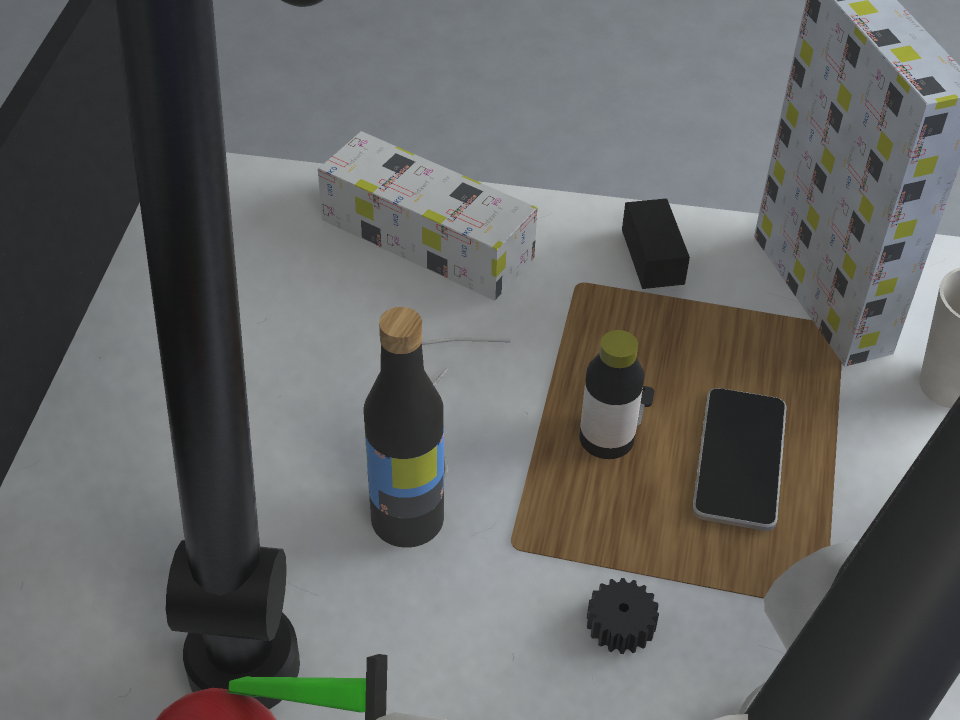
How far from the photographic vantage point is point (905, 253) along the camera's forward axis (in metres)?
1.168

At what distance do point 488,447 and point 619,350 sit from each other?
15.8cm

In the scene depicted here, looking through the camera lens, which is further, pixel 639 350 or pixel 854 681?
pixel 639 350

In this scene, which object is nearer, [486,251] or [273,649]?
[273,649]

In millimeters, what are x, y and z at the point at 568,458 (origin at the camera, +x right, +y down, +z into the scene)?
(76, 84, 1182)

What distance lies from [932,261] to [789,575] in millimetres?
593

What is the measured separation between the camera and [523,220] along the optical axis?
1.288 m

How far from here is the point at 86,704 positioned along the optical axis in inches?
40.16

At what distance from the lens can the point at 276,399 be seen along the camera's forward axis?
4.013ft

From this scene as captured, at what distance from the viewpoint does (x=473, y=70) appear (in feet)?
8.488

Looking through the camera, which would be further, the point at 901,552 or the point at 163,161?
the point at 163,161

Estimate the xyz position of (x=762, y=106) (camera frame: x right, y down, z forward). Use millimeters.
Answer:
(516, -463, 2528)

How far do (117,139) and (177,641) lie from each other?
509 millimetres

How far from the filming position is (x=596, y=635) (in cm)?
106.2

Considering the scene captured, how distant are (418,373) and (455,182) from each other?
1.229 ft

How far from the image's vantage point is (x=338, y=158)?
1344 millimetres

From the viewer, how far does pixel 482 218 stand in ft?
4.228
